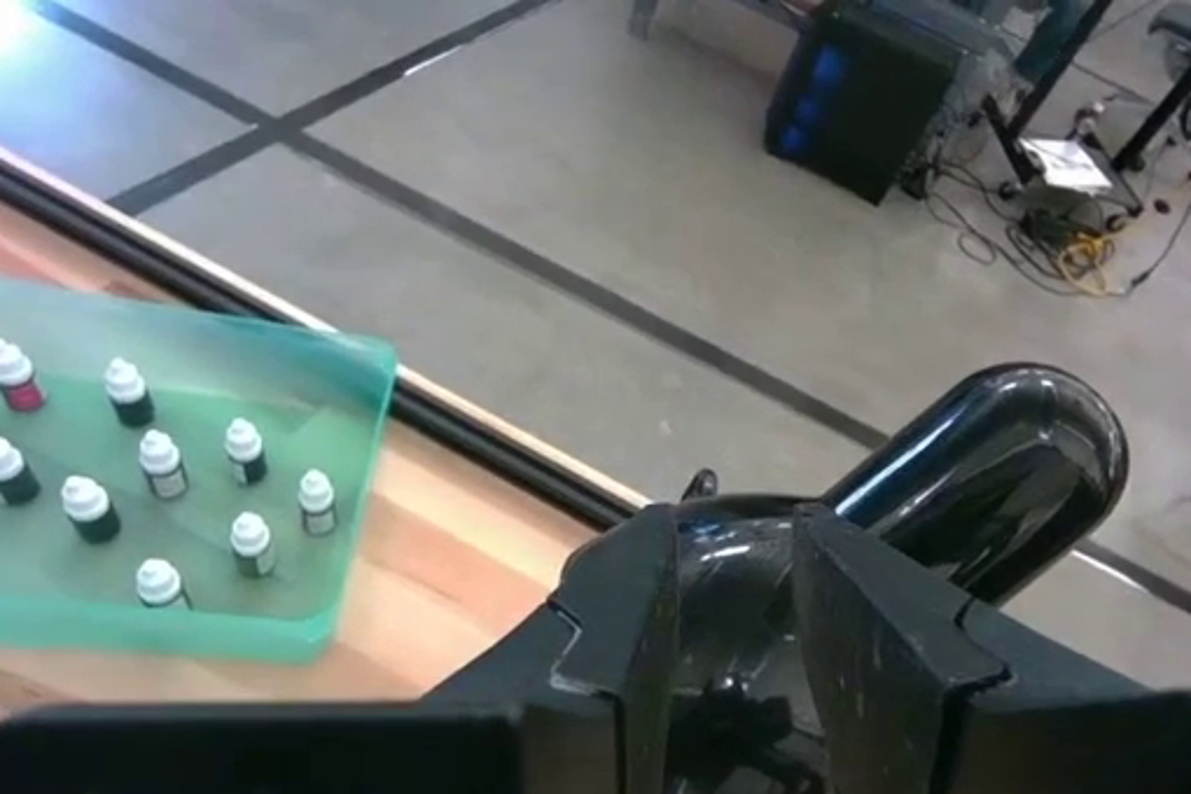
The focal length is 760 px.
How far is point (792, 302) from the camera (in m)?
2.153
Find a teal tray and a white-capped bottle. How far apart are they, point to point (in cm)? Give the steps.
Teal tray: pixel (31, 584), depth ≈ 38.4 cm
White-capped bottle: pixel (159, 458), depth ≈ 40.8 cm
Offset across the image ≈ 8.0 cm
Depth offset = 40.8 − 38.4 = 2.4 cm
Straight-line distance = √(offset across the image² + depth offset²) = √(8.0² + 2.4²) = 8.4 cm
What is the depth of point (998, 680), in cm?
6.1
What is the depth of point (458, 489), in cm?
49.2
